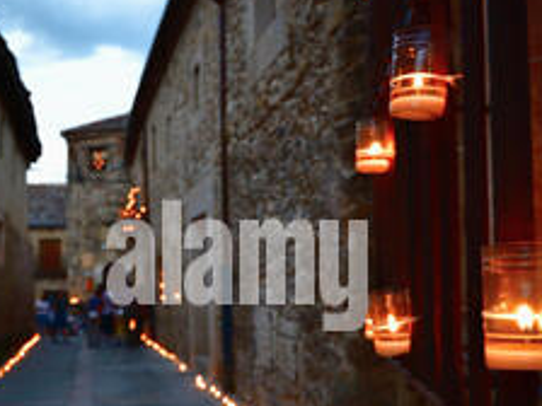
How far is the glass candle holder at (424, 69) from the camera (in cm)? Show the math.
Opposite edges: (422, 26), (422, 121)
True size ~ 28.1 cm
Size in pixels = 121 - 26 = 95 px
Focal length ~ 700 px
Distance = focal length * true size / size in pixels = 700 * 28.1 / 95 = 207.1 cm
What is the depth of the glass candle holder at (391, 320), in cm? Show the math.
Opposite edges: (388, 290), (388, 357)
True size ~ 24.6 cm
Size in pixels = 357 - 290 = 67 px
Distance = focal length * true size / size in pixels = 700 * 24.6 / 67 = 257.0 cm
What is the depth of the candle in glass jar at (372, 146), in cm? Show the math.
Opposite edges: (375, 117), (375, 174)
True size ~ 24.4 cm
Size in pixels = 174 - 117 = 57 px
Distance = focal length * true size / size in pixels = 700 * 24.4 / 57 = 299.6 cm
